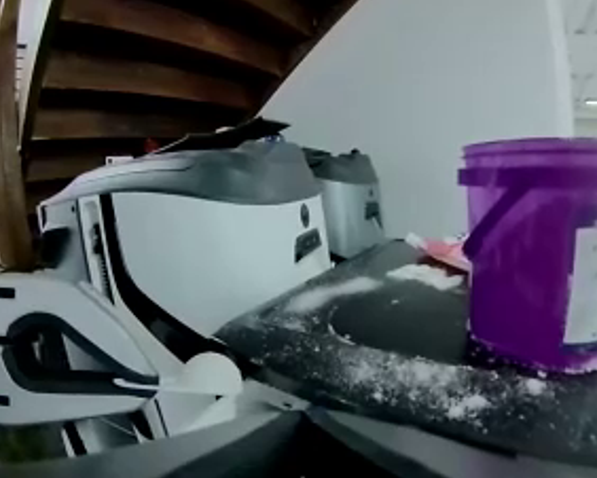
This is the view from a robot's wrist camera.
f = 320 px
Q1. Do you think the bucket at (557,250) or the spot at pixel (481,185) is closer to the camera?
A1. The bucket at (557,250)

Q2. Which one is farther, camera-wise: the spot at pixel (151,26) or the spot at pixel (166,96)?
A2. The spot at pixel (166,96)

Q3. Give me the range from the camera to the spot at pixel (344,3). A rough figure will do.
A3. 5 feet

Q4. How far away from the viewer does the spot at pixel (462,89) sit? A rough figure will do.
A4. 4 feet

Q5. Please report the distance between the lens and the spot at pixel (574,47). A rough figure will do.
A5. 9 feet

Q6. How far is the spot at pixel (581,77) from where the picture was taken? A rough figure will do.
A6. 11 feet

